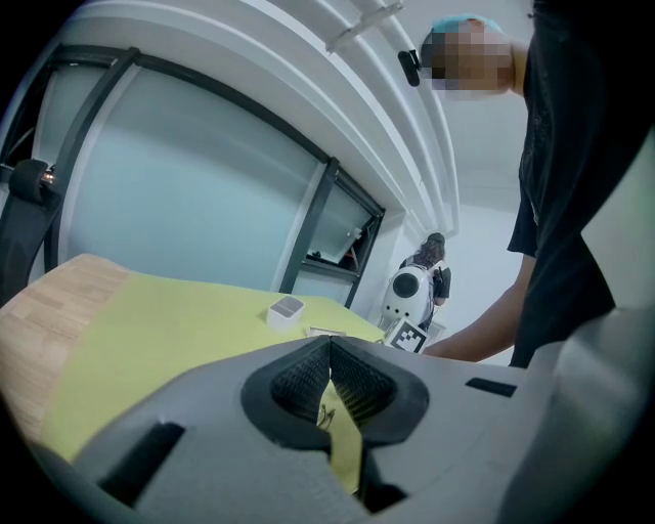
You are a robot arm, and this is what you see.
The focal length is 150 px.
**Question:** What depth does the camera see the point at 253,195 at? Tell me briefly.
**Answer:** Seen from the camera, the point at 253,195 lies at a depth of 0.928 meters.

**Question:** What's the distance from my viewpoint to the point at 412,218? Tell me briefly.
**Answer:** The point at 412,218 lies at roughly 1.825 meters from the camera.

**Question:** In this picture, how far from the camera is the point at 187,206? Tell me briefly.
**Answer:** The camera is separated from the point at 187,206 by 0.691 meters.

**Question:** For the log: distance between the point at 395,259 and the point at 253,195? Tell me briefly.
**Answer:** A string stretched from the point at 395,259 to the point at 253,195 would measure 1.555 meters.

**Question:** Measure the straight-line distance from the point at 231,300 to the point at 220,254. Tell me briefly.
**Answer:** From the point at 231,300 to the point at 220,254 it is 0.514 meters.

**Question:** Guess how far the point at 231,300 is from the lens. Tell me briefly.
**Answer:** In this image, the depth of the point at 231,300 is roughly 0.549 meters.

